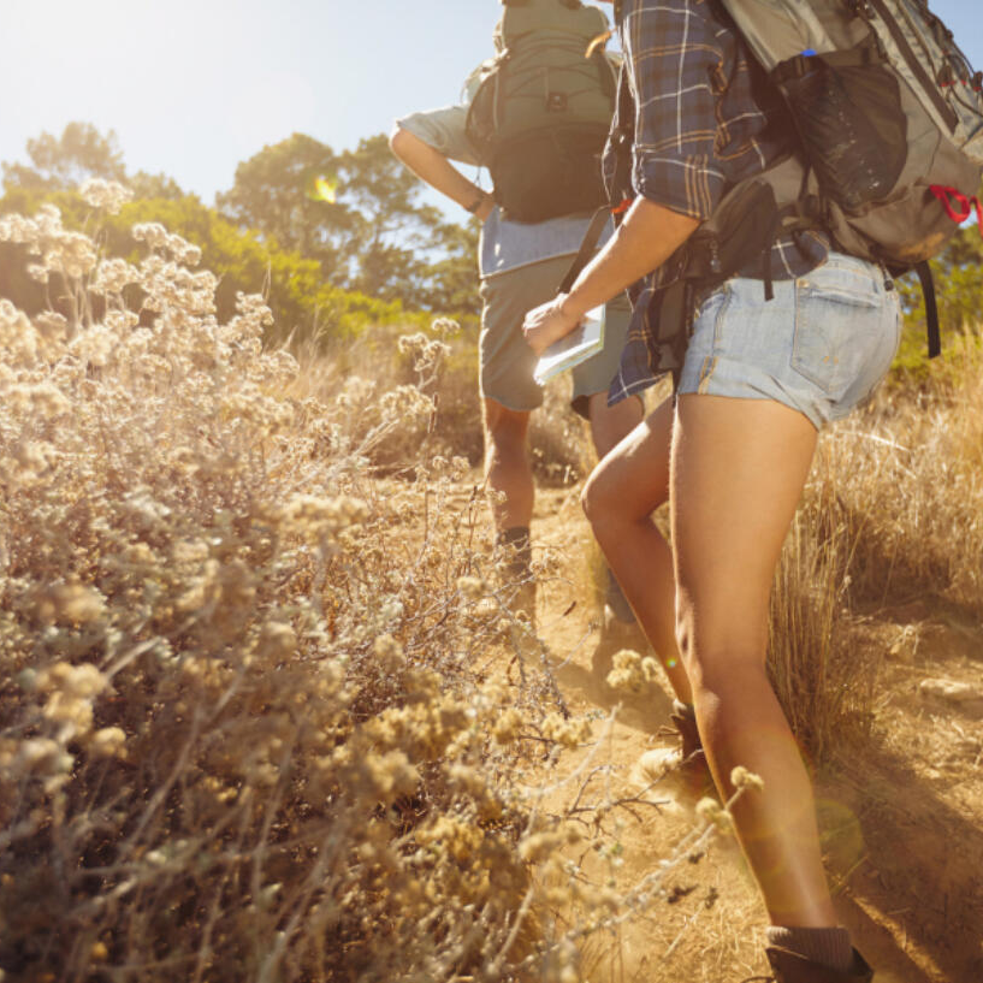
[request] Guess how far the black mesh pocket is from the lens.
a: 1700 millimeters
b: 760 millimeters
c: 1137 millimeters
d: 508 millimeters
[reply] c
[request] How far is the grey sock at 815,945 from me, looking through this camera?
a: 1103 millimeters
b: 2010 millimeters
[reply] a
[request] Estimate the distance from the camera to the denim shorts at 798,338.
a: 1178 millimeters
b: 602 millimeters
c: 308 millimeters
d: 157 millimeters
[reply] a
